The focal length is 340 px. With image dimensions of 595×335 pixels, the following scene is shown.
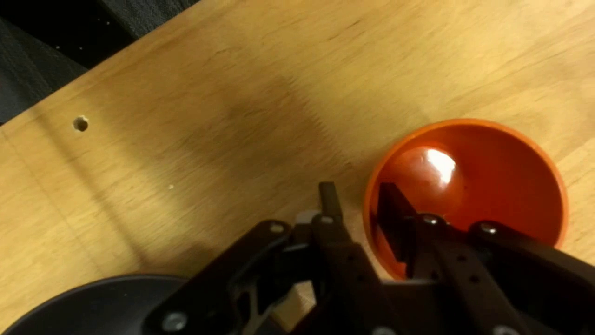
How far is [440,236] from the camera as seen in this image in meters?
0.12

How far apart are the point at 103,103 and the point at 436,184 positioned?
213mm

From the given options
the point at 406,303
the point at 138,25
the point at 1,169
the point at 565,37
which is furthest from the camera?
the point at 138,25

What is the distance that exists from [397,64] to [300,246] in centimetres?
15.5

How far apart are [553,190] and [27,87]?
3.828ft

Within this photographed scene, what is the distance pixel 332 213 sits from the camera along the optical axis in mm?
133

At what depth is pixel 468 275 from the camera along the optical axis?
0.09 m

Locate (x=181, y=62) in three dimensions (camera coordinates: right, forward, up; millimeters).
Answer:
(-74, 216, 68)

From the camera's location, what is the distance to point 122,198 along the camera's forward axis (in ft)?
0.70

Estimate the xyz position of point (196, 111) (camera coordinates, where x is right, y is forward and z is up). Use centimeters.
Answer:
(-6.5, 21.6, 3.6)

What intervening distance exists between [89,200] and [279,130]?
126 mm

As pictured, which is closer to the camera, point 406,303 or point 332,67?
point 406,303

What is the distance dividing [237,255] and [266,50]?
154mm

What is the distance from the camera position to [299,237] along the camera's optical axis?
0.403 ft

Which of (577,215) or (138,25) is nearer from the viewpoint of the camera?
(577,215)

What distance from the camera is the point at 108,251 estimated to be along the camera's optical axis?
212 mm

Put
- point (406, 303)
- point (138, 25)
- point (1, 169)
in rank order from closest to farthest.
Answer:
point (406, 303), point (1, 169), point (138, 25)

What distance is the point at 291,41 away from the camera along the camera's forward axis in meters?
0.22

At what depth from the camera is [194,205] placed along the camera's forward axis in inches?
8.47

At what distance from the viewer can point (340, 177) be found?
0.22 metres

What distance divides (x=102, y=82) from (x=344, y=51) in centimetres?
15.4

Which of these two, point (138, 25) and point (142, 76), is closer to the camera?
point (142, 76)

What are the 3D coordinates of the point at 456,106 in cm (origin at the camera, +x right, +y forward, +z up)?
(10.3, 22.5, 4.1)
